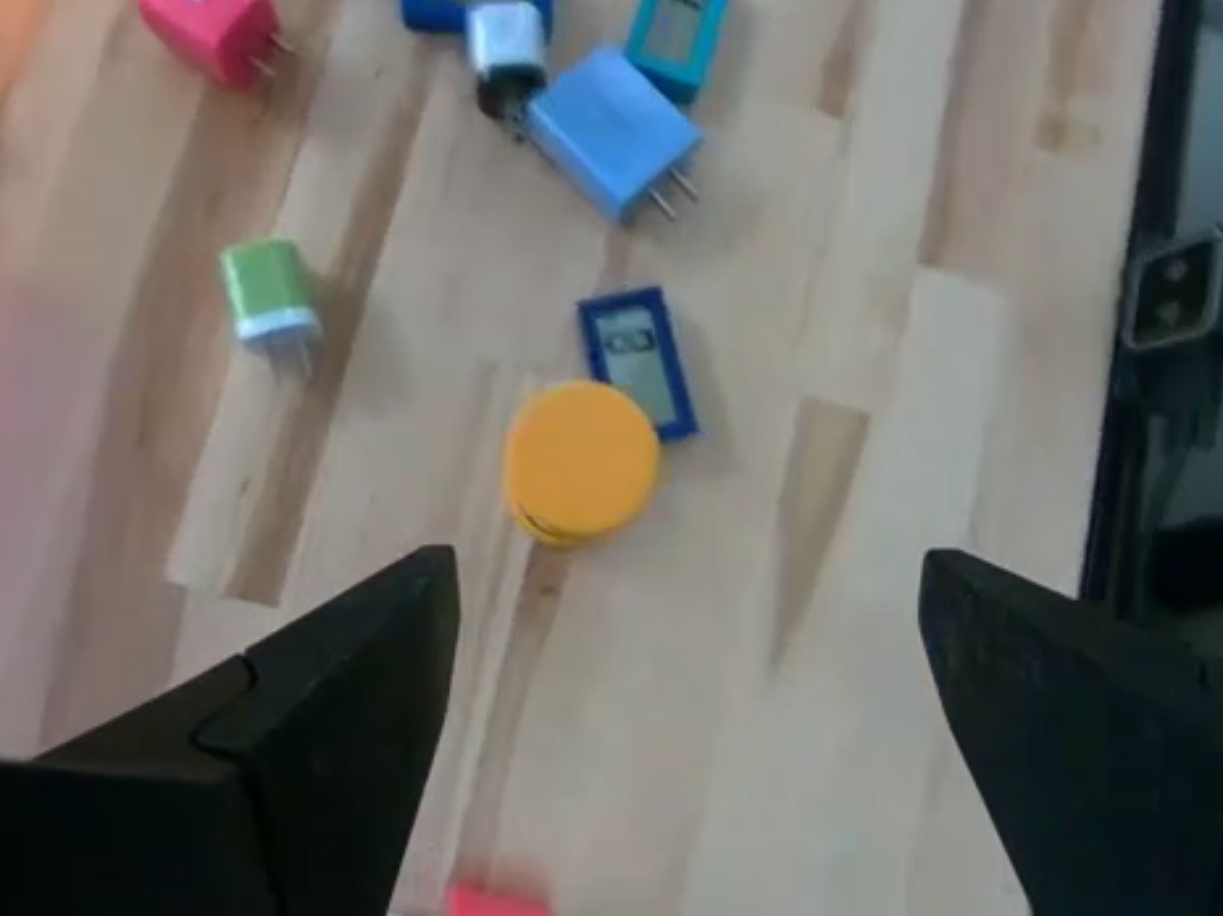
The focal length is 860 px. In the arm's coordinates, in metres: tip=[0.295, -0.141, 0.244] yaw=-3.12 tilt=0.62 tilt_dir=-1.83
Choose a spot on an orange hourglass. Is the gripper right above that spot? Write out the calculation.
Orange hourglass: pixel (579, 461)
Where the gripper would land: (522, 640)
Error right in the picture ≈ 0.006 m
Error up in the picture ≈ 0.048 m
Picture right, in the arm's axes = (cos(yaw), sin(yaw)) = (cos(-3.12), sin(-3.12)) = (-1.000, -0.022)
Picture up, in the arm's axes = (-sin(yaw), cos(yaw)) = (0.022, -1.000)
Move = error right · picture right + error up · picture up = 0.006 · (-1.000, -0.022) + 0.048 · (0.022, -1.000) = (-0.005, -0.048) m
Target = tip + move = (0.295, -0.141) + (-0.005, -0.048) = (0.290, -0.189) m
Distance to move = √((-0.005)² + (-0.048)²) = 0.048 m
Lined up (within 0.02 m)? 0.048 ≥ 0.02, so no
